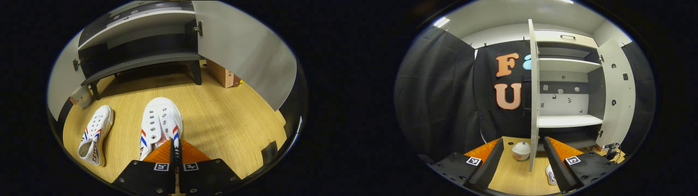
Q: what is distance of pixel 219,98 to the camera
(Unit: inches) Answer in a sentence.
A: It's 10.7 inches away.
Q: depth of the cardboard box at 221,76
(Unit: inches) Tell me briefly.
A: Approximately 11.9 inches.
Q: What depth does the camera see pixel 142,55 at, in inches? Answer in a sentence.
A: The depth is 12.6 inches.
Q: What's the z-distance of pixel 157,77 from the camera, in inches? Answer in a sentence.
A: It's 16.2 inches away.
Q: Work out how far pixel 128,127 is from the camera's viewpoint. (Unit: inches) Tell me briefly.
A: 8.1 inches from the camera.
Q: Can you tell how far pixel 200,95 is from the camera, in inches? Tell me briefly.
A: 11.4 inches or so.
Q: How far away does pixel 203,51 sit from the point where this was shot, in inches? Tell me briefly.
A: 7.9 inches, roughly.
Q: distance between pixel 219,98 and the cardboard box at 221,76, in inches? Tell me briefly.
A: approx 4.4 inches
